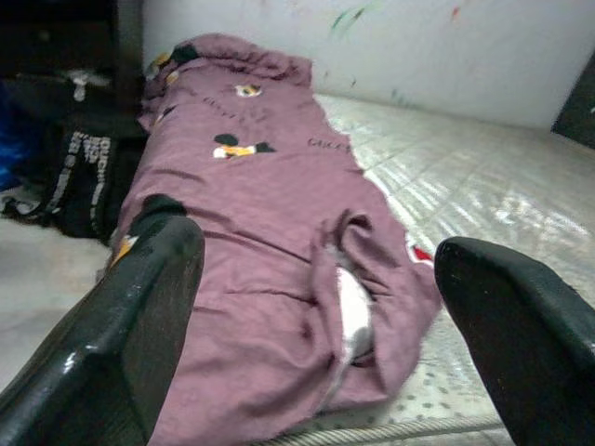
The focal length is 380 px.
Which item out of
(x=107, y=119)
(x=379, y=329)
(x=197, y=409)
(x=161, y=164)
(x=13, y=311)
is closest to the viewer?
(x=197, y=409)

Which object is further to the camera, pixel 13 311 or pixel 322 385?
pixel 13 311

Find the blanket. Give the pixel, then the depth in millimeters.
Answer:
[259,232], 508 millimeters

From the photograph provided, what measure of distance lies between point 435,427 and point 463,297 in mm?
308

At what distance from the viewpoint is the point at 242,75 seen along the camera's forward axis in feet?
4.205

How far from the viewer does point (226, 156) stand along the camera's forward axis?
2.426ft

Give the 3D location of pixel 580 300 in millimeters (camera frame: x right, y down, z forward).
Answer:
(48, 14, 65)

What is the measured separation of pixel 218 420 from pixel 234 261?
19.9 cm

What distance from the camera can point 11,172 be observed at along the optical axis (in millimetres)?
1122

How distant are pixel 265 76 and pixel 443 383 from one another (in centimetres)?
118.6

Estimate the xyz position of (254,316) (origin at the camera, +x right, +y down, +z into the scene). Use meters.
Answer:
(-0.046, 0.092, 0.366)

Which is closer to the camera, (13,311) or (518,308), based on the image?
(518,308)

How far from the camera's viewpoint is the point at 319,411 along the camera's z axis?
0.299 metres

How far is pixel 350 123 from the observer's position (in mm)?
1214

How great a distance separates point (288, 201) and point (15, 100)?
915 millimetres

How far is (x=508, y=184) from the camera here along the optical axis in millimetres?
988

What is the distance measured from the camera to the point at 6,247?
0.978 m

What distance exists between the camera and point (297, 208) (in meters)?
0.603
